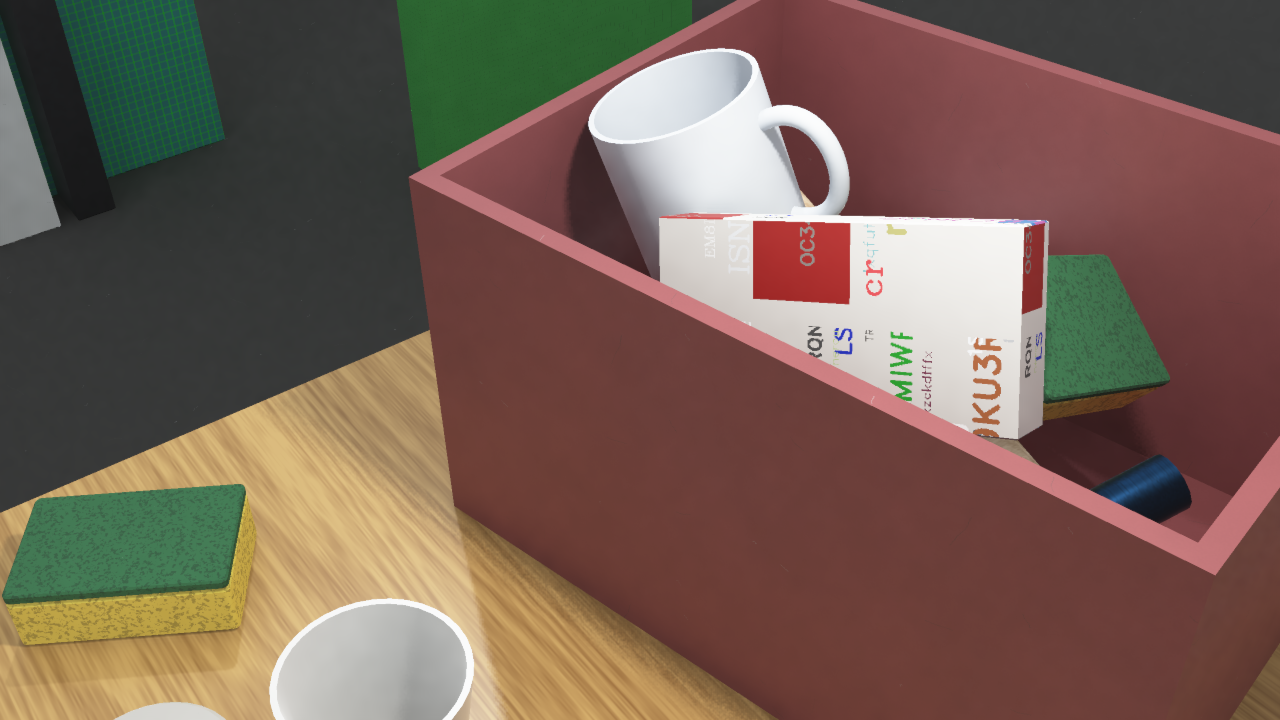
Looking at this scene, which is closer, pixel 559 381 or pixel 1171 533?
pixel 1171 533

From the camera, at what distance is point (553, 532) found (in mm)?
751

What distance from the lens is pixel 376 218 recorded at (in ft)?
8.37

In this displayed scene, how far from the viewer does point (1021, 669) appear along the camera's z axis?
0.56 metres

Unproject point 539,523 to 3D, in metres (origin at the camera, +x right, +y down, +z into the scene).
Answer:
(-0.054, 0.088, 0.757)

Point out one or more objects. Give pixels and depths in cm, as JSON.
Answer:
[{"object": "box", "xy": [886, 301], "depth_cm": 61.5}, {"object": "sponge", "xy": [132, 564], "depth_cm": 73.0}]

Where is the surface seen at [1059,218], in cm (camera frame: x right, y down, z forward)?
(23.5, -7.9, 79.1)

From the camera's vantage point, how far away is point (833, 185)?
70.0cm

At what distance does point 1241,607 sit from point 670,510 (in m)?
0.25

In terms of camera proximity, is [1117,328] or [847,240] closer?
[847,240]

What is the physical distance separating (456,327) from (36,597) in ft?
0.83

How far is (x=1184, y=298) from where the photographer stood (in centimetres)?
76.2

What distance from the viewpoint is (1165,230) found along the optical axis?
0.75 metres

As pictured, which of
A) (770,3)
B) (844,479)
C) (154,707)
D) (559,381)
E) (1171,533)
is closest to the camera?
(1171,533)

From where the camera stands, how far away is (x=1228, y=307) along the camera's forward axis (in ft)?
2.45

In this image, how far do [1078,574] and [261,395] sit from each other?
1.81m

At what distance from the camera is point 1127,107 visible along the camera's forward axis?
0.73 metres

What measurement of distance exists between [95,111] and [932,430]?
2.40m
